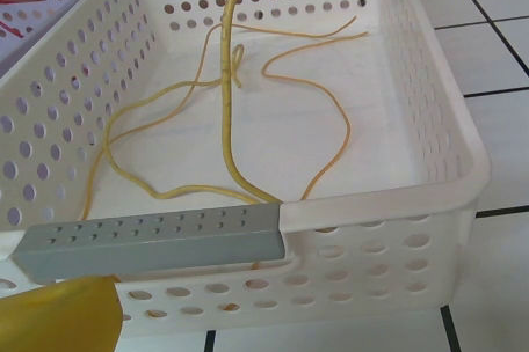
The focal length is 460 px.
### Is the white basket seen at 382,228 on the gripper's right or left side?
Looks like right.

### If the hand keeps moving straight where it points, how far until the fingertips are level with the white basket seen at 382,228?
That'd be 45 mm.

